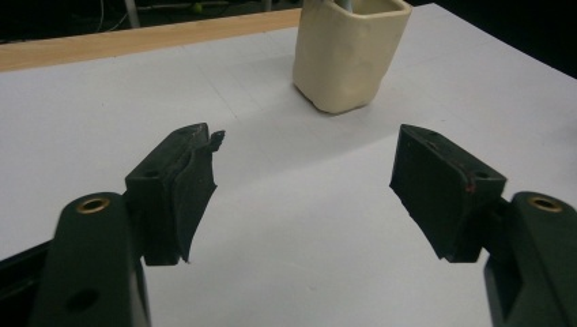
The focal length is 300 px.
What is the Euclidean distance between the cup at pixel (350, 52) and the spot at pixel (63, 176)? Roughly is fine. 256 millimeters.
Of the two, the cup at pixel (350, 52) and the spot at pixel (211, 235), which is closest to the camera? The spot at pixel (211, 235).
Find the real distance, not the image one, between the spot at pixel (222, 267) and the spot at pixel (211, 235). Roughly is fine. 26 millimeters.
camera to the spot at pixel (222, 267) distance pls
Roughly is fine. 200 millimeters.
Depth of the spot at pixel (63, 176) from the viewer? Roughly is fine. 228 millimeters.
